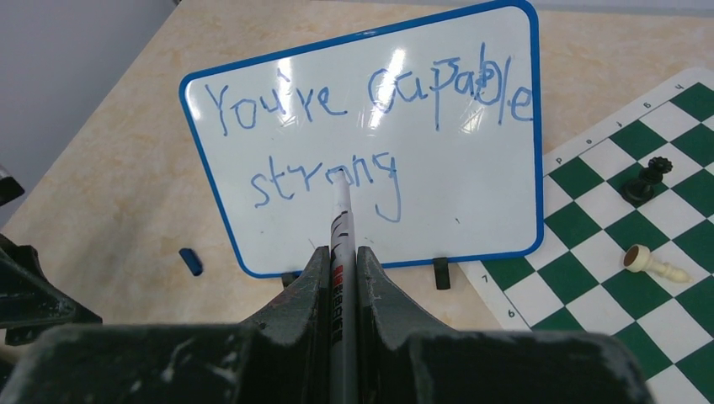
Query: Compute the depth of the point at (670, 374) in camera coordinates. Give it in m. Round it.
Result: 0.28 metres
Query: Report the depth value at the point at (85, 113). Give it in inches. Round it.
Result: 27 inches
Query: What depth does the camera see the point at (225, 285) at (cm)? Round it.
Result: 42 centimetres
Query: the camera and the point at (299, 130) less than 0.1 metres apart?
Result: no
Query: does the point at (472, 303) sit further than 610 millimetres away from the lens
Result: no
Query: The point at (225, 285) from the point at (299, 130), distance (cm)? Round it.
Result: 21 centimetres
